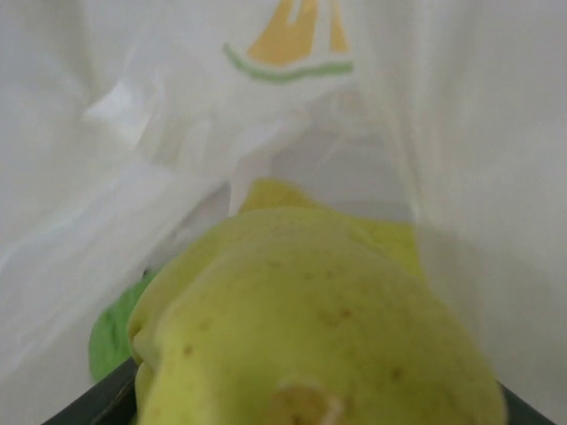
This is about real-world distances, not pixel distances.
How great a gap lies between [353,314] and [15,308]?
10.77 inches

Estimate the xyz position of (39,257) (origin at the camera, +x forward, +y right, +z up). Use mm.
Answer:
(284, -171, -32)

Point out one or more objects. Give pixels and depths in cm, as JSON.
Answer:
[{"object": "pear", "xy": [316, 342], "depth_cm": 6.9}]

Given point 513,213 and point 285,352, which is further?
point 513,213

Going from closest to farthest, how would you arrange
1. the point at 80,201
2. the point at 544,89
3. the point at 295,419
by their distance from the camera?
the point at 295,419 < the point at 544,89 < the point at 80,201

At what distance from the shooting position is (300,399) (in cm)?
6.5

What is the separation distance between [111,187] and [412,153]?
20.9 cm

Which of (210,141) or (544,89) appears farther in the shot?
(210,141)

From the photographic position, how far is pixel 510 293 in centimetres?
14.9

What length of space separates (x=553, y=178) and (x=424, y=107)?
0.073 m

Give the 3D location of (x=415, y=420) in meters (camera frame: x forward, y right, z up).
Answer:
(0.064, 0.021, -0.033)

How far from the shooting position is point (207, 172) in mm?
254

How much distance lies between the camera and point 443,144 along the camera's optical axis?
0.645ft

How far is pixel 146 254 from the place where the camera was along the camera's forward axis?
9.32 inches

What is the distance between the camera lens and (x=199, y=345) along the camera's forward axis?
0.229 ft

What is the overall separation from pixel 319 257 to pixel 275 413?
0.098 feet

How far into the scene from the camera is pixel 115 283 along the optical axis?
0.778 feet

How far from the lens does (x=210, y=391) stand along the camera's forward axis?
6.5 centimetres
